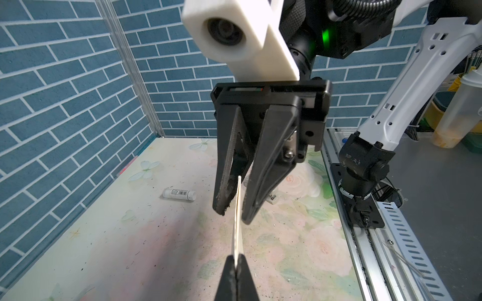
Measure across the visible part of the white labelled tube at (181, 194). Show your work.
Real size: about 10.6 cm
Edge pixels: (162, 192), (196, 196)
Size in pixels = sqrt((196 - 162)^2 + (196 - 192)^2) = 34 px
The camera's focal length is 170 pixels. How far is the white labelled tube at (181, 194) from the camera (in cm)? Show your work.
Distance from the camera = focal length * real size / size in pixels = 170 * 10.6 / 34 = 53.0 cm
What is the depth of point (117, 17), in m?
0.584
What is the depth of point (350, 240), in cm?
36.4
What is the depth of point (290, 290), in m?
0.311
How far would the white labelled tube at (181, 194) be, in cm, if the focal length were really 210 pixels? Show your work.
Distance from the camera = focal length * real size / size in pixels = 210 * 10.6 / 34 = 65.5 cm
